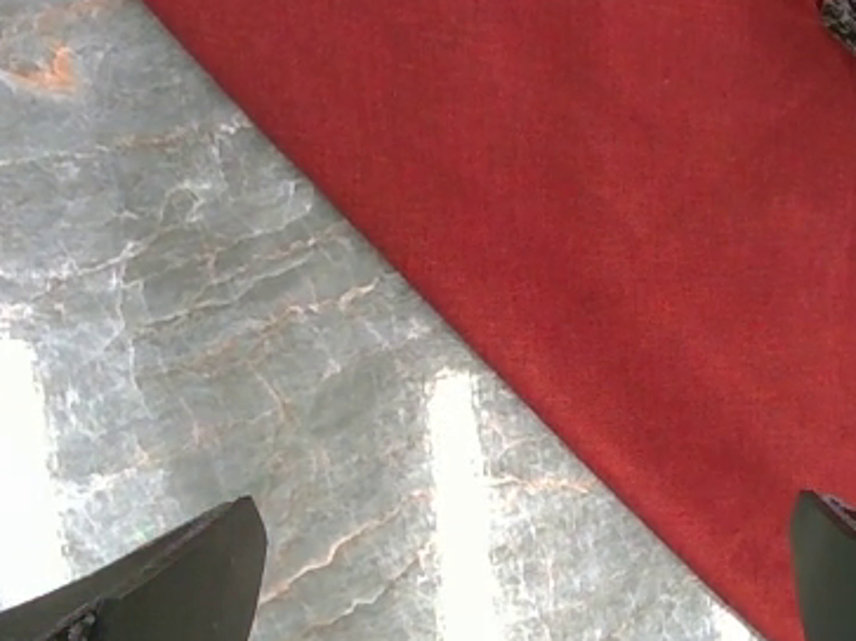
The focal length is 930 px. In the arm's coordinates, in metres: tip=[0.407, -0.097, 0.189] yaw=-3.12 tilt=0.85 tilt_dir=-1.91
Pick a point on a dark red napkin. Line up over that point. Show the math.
Dark red napkin: pixel (545, 55)
Where the gripper would land: (335, 409)
Gap right in the image: about 0.075 m
Gap up in the image: about 0.123 m
Image right, in the arm's axes = (cos(yaw), sin(yaw)) = (cos(-3.12), sin(-3.12)) = (-1.000, -0.022)
Image up, in the arm's axes = (-sin(yaw), cos(yaw)) = (0.022, -1.000)
Move = gap right * image right + gap up * image up = 0.075 * (-1.000, -0.022) + 0.123 * (0.022, -1.000) = (-0.072, -0.125) m
Target = tip + move = (0.407, -0.097) + (-0.072, -0.125) = (0.335, -0.222) m
Distance to move = sqrt((-0.072)^2 + (-0.125)^2) = 0.144 m
Lined up before the move (within 0.02 m)? 0.144 >= 0.02, so no
